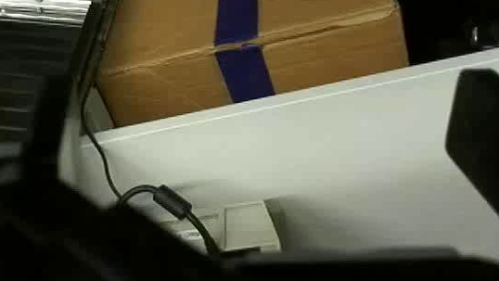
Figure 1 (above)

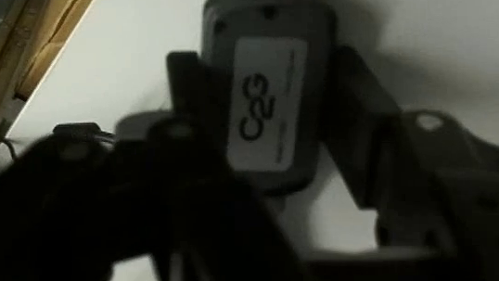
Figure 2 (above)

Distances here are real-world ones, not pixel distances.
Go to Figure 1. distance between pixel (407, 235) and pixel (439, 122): 143 mm
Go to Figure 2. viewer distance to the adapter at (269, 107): 169 mm
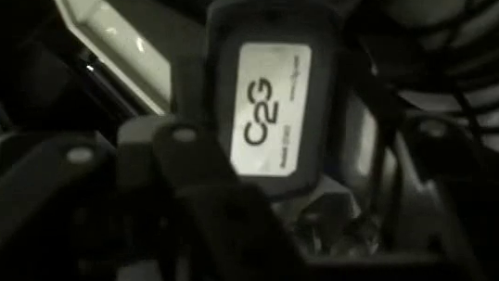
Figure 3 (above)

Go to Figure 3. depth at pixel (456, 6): 487 mm
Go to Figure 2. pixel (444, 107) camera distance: 174 mm
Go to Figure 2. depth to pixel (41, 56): 621 mm
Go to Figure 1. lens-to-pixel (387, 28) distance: 706 mm
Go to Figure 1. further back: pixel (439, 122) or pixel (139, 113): pixel (139, 113)
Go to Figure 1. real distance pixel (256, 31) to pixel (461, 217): 279 mm
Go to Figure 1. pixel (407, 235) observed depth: 731 mm
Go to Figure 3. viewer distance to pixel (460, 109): 507 mm
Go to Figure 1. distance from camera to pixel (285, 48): 721 mm
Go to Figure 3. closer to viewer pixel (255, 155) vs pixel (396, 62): pixel (255, 155)
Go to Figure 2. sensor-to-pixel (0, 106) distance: 593 mm
